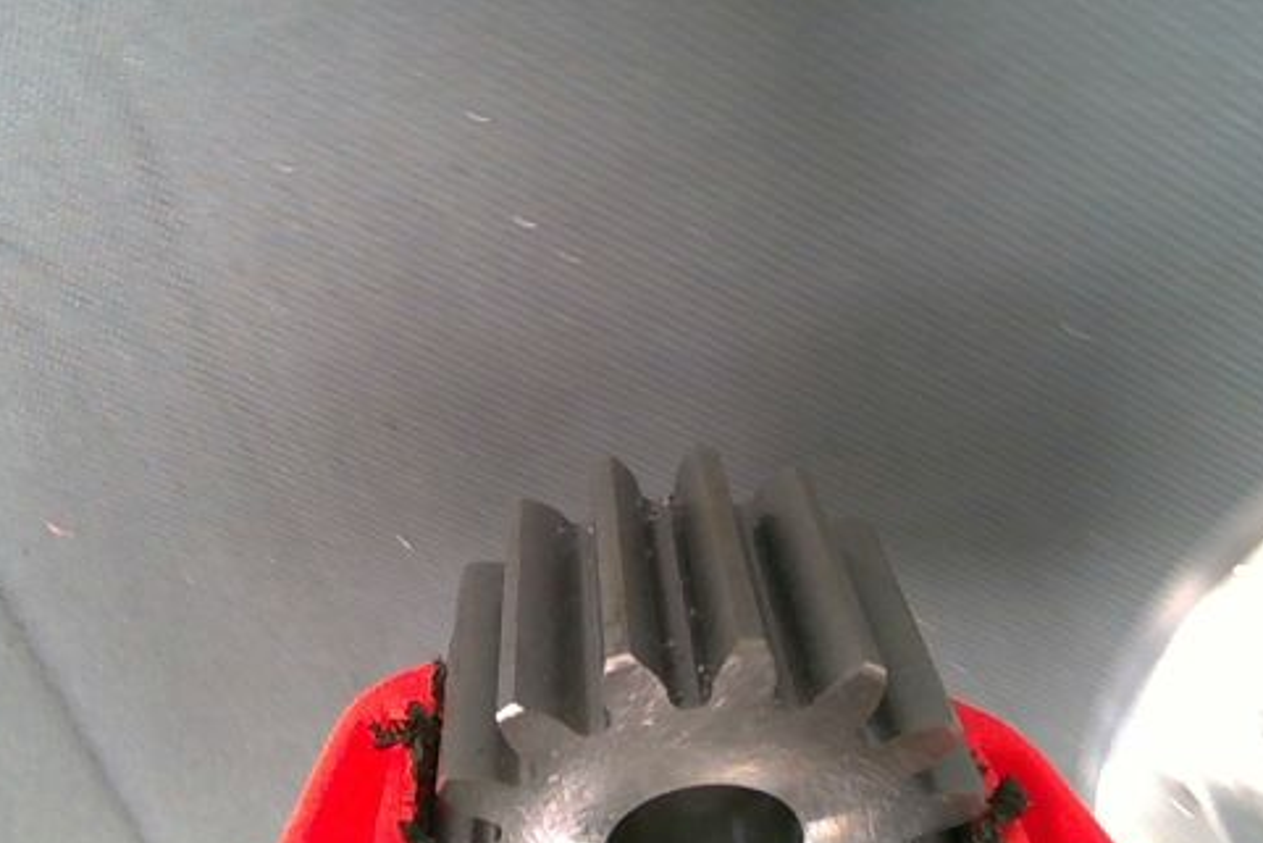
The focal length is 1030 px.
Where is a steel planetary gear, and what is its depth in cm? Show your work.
Position in the image: (707, 762)
Edges: (441, 826), (920, 639)
Size in the image = √((920 − 441)² + (826 − 639)²) = 514 px
Actual size ≈ 3.8 cm
Depth = focal length × actual size ÷ size in the image = 1030 × 3.8 ÷ 514 = 7.6 cm
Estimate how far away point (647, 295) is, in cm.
11.0
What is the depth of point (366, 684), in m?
0.140
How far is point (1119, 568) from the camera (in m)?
0.126
